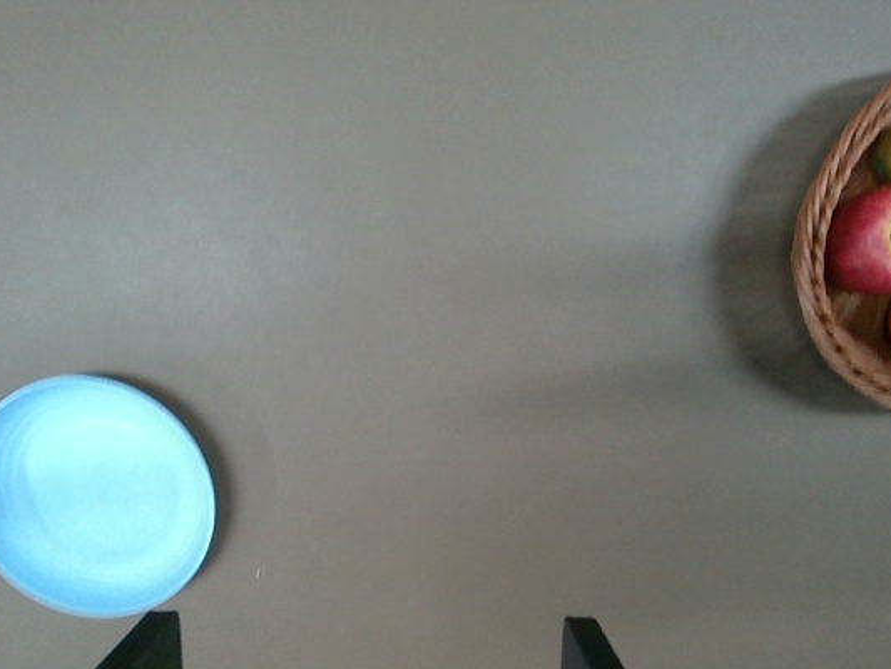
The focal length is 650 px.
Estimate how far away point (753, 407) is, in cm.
51.3
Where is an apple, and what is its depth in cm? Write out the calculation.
Location: (885, 234)
Edges: (883, 186), (883, 293)
Apparent size = 293 - 186 = 107 px
Physical size ~ 6.9 cm
Depth = focal length * physical size / apparent size = 650 * 6.9 / 107 = 41.9 cm
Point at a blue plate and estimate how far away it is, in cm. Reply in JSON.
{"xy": [86, 484], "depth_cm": 52.3}
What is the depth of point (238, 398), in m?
0.513
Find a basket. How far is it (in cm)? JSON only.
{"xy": [848, 321], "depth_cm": 47.8}
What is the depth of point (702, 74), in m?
0.462
